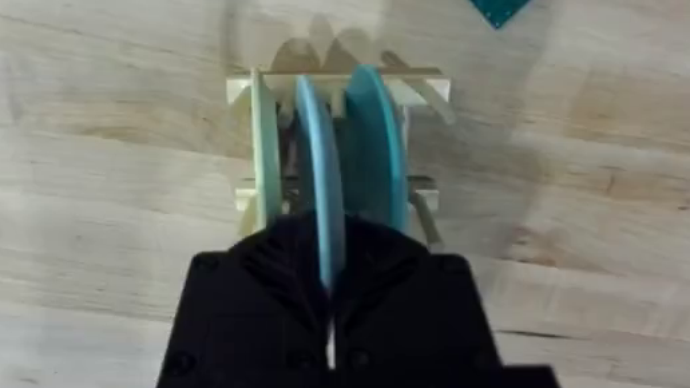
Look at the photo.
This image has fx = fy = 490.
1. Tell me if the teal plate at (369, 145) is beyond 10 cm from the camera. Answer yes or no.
yes
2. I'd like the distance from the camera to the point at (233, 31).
Depth: 27.5 cm.
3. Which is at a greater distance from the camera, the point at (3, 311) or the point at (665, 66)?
The point at (3, 311) is more distant.
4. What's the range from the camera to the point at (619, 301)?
Roughly 35.5 cm.
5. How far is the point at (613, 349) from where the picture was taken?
It's about 37.3 cm away.
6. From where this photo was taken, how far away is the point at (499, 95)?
29.4 cm.
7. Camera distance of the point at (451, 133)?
Maybe 30.3 cm.
